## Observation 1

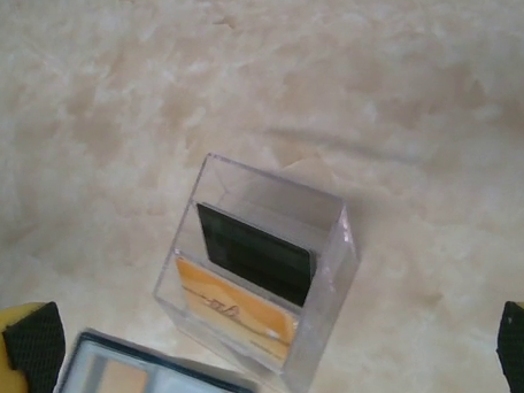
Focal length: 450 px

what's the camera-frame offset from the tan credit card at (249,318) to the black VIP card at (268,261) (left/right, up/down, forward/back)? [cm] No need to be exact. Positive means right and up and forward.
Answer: 1, 4, -1
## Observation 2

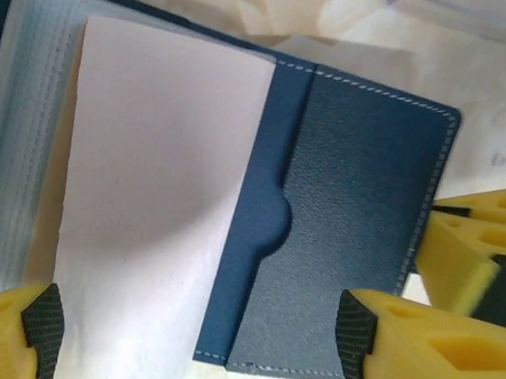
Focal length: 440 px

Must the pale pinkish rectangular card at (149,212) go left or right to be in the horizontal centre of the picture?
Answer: right
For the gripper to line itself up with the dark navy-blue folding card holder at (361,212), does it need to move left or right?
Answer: right
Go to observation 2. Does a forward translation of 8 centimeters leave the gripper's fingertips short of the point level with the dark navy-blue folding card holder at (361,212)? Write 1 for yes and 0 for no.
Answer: 0
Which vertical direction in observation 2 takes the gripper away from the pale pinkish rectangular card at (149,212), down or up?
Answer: down
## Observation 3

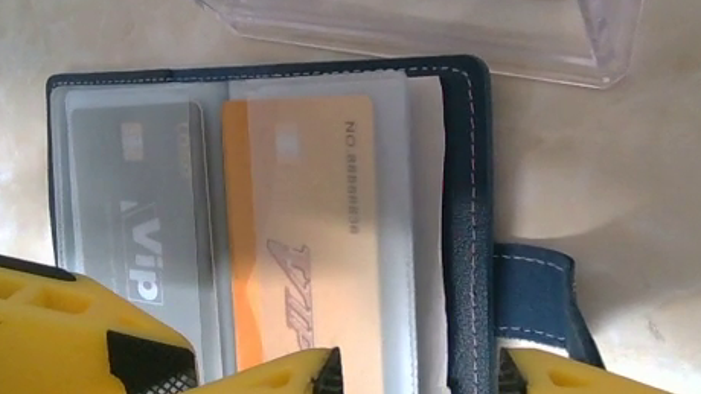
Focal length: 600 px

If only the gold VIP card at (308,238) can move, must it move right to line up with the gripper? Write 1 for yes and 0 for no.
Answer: 1
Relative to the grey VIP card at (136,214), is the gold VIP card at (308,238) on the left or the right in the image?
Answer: right
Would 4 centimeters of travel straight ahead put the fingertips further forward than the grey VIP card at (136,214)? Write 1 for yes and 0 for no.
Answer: 0
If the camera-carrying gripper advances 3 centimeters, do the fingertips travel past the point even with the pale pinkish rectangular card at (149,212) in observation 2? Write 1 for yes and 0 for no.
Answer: 1
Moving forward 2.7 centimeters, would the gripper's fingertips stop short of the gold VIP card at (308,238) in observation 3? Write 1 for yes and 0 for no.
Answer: 1
